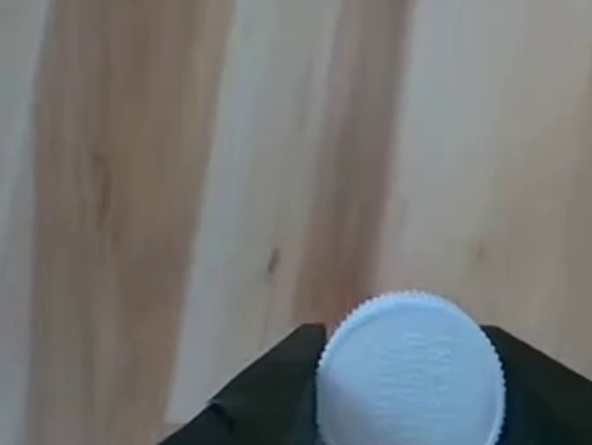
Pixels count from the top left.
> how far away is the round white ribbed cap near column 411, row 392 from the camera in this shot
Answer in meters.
0.079 m.
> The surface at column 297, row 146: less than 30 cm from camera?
Yes
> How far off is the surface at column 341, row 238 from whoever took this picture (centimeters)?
15.4 cm from the camera.
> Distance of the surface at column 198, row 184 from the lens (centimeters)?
15.6 cm or so.
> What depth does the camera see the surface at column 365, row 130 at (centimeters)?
It's roughly 15.7 cm from the lens.
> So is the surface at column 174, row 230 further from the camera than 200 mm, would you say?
No
